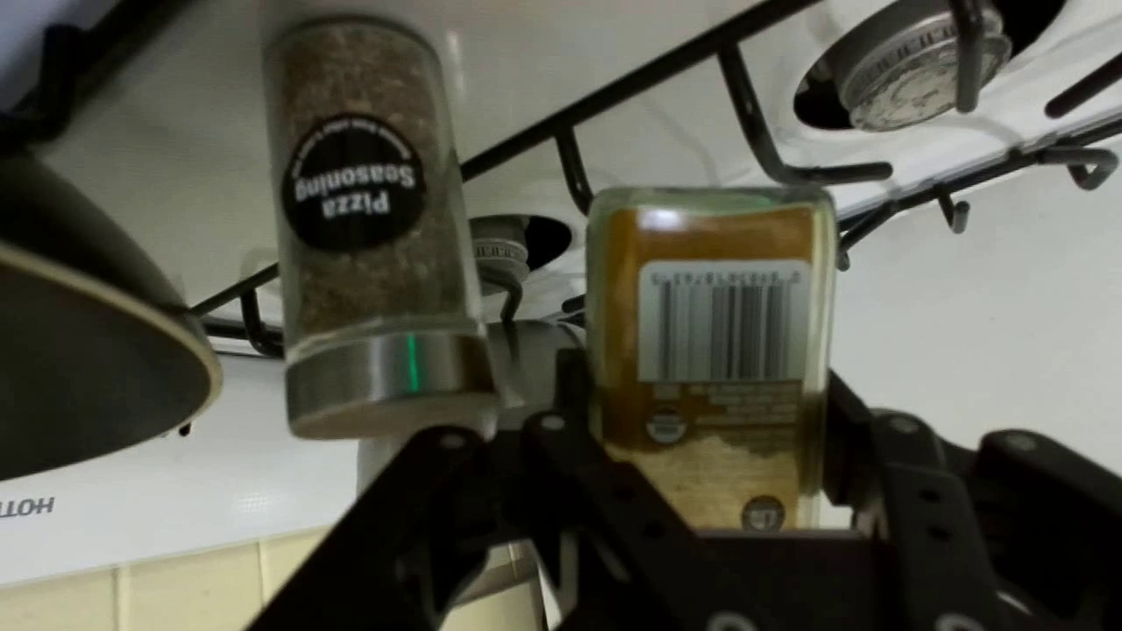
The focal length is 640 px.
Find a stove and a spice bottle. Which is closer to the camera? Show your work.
Stove: pixel (508, 79), depth ≈ 18.4 cm
Spice bottle: pixel (720, 236), depth ≈ 13.2 cm
Compare the depths: 13.2 < 18.4
Closer to the camera: spice bottle
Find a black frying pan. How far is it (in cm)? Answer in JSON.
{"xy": [78, 368], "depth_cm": 15.7}
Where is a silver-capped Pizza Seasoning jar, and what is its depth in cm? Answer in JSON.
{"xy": [369, 281], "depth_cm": 12.7}
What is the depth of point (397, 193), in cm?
13.2
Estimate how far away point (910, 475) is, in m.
0.100
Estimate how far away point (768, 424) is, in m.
0.138
